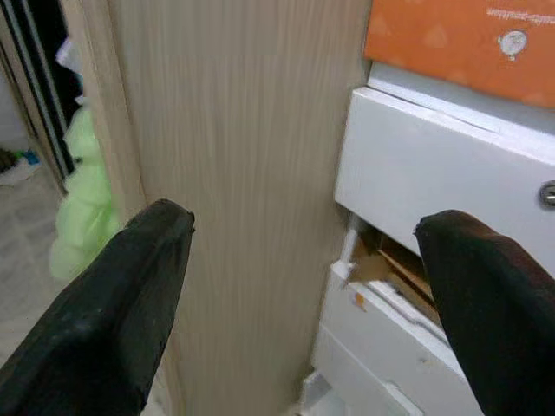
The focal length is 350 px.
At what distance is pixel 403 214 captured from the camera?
15.35 inches

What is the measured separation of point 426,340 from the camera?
1.499 ft

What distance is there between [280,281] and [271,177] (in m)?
0.165

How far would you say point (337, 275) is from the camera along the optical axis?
53.5 centimetres

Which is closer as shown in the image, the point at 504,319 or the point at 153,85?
the point at 504,319

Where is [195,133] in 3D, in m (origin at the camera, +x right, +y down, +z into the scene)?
(-0.066, -0.058, 0.283)

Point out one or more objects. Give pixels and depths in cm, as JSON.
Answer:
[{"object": "wooden wardrobe panel", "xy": [242, 173], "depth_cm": 33.7}]

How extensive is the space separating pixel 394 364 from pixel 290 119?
1.305 ft

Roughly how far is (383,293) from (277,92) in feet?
1.061

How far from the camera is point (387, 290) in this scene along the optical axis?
0.496m

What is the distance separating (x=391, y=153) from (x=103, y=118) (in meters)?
0.274

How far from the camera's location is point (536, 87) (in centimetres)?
26.8

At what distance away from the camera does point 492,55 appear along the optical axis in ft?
0.927

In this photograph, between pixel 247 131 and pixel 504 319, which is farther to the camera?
pixel 247 131

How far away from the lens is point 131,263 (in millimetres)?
65

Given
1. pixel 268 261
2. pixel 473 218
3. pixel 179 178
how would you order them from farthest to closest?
pixel 268 261, pixel 179 178, pixel 473 218

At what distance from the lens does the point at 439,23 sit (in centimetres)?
30.8

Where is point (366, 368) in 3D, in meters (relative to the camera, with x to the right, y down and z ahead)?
(0.145, 0.269, 0.582)
